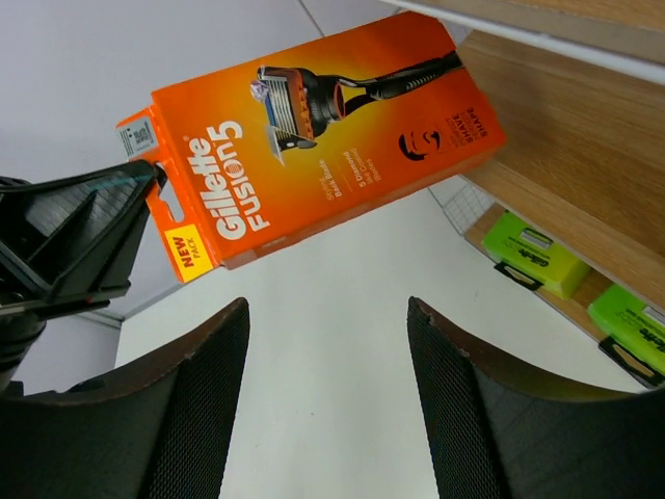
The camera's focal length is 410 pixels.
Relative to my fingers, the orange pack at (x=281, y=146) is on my left.
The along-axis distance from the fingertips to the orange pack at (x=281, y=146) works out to 3.9 in.
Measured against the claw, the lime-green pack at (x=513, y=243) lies right.
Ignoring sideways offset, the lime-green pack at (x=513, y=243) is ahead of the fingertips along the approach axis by 8.4 in.
